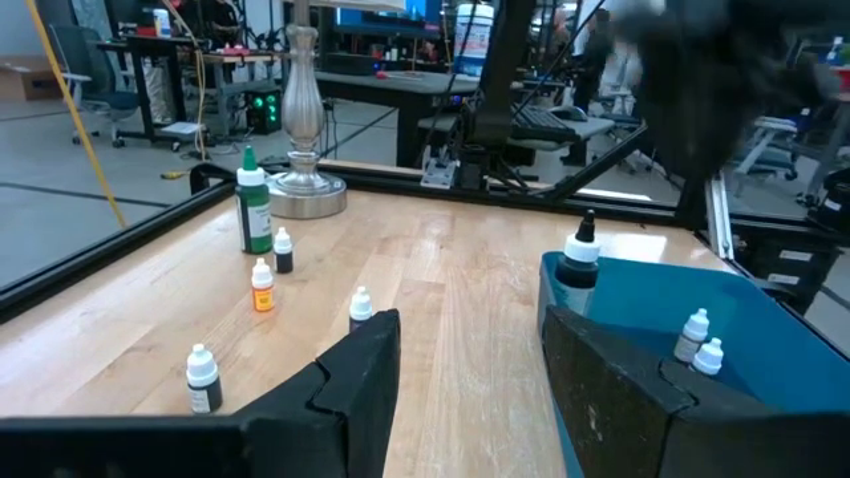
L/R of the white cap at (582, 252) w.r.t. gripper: right
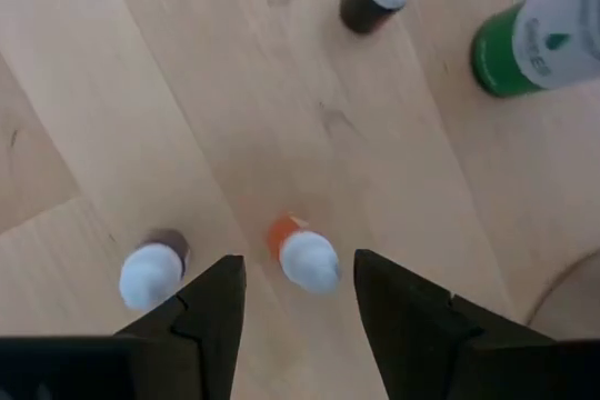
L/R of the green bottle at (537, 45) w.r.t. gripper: right
